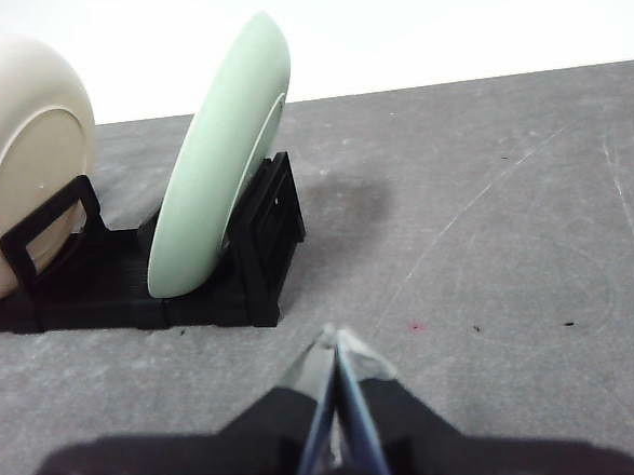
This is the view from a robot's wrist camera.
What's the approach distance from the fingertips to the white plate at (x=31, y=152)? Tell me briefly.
Estimated 21.8 cm.

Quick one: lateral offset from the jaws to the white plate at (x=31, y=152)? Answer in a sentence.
I'd say 20.6 cm to the left.

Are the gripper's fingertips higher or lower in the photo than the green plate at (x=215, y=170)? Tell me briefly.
The gripper's fingertips are lower in the photo.

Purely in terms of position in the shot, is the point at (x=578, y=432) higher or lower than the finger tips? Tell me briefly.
In the shot, the point at (x=578, y=432) appears lower than the finger tips.

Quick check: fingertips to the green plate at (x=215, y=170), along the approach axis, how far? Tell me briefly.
Approximately 13.2 cm.

